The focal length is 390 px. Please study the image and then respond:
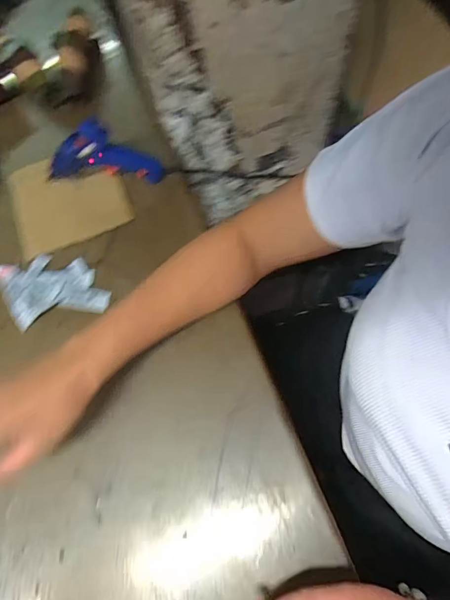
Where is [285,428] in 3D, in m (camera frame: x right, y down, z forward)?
(0.060, 0.128, 0.386)

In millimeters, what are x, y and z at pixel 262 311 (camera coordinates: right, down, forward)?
(61, 18, 642)

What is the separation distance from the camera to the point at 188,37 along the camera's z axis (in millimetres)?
345

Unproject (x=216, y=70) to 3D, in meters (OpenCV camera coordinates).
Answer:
(-0.008, -0.225, 0.381)

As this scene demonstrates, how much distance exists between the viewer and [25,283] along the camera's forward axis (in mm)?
453

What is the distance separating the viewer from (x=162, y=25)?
33.3 centimetres

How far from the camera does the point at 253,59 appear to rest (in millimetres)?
382

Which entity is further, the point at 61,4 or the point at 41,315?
the point at 61,4

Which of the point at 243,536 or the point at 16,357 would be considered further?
the point at 16,357

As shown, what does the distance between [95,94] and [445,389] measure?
22.05 inches

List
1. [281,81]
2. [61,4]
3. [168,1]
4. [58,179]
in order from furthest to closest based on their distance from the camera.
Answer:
[61,4]
[58,179]
[281,81]
[168,1]

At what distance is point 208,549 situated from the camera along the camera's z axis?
351mm

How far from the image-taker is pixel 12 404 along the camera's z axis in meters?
0.303

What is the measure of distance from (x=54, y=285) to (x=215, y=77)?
285mm

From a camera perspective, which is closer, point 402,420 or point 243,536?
point 402,420

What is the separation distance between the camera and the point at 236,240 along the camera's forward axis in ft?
1.232

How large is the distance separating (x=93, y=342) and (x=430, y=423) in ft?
0.855

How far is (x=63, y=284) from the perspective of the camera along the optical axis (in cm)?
44.7

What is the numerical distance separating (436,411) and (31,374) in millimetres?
296

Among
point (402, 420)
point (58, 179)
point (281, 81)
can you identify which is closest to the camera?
point (402, 420)

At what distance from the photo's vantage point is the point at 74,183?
1.593ft

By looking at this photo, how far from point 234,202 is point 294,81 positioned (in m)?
0.202

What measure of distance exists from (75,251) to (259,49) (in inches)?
11.61
